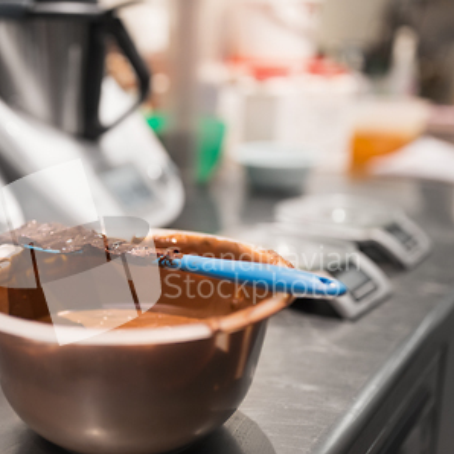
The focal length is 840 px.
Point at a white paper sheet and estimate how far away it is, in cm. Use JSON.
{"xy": [450, 163], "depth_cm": 178.4}
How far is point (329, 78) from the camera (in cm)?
172.1
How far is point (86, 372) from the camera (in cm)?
55.4
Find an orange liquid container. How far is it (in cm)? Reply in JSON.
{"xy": [384, 128], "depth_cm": 191.5}
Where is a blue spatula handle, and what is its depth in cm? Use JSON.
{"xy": [262, 276], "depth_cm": 59.6}
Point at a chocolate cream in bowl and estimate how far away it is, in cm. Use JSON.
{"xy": [125, 363], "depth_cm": 55.1}
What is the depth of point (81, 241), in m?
0.641
